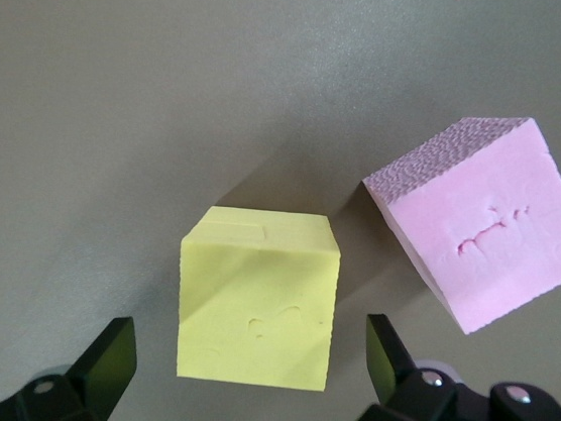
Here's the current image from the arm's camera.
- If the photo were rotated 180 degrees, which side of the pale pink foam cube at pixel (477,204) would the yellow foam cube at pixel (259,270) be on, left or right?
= right
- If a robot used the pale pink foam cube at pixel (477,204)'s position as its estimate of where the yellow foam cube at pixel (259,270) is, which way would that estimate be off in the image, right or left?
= right
